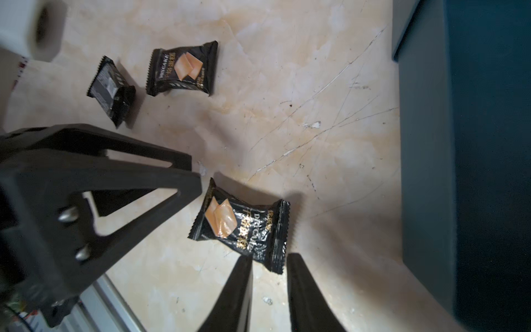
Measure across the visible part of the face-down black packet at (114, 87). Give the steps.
Actual size ~ 4.3 cm
Edge pixels: (98, 103), (124, 79)
Apparent size = sqrt((124 - 98)**2 + (103 - 79)**2) = 35 px
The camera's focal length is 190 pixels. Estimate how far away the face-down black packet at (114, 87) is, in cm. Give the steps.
Distance = focal length * actual size / apparent size = 190 * 4.3 / 35 = 23.3 cm
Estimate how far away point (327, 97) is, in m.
0.160
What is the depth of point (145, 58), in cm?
23.7
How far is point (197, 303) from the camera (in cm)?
17.2
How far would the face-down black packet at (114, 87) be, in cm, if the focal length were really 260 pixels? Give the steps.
Distance = focal length * actual size / apparent size = 260 * 4.3 / 35 = 31.9 cm
